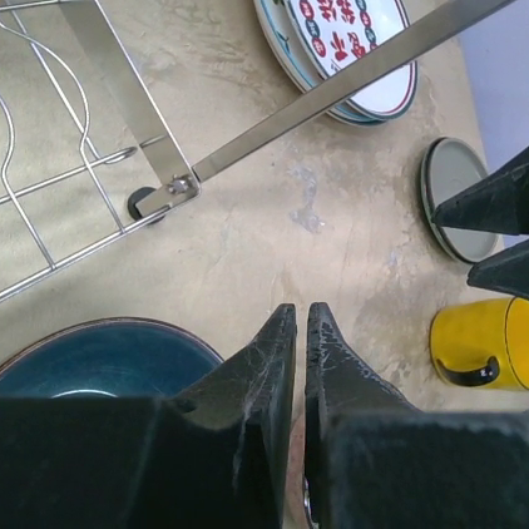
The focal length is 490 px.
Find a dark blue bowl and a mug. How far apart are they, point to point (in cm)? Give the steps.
Dark blue bowl: pixel (114, 356), depth ≈ 23.3 cm
Mug: pixel (488, 344), depth ≈ 43.3 cm
Offset across the image ≈ 24.7 cm
Depth offset = 43.3 − 23.3 = 20.0 cm
Total distance = √(offset across the image² + depth offset²) = √(24.7² + 20.0²) = 31.8 cm
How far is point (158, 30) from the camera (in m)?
0.340
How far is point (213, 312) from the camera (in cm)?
32.6
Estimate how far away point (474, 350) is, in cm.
44.3
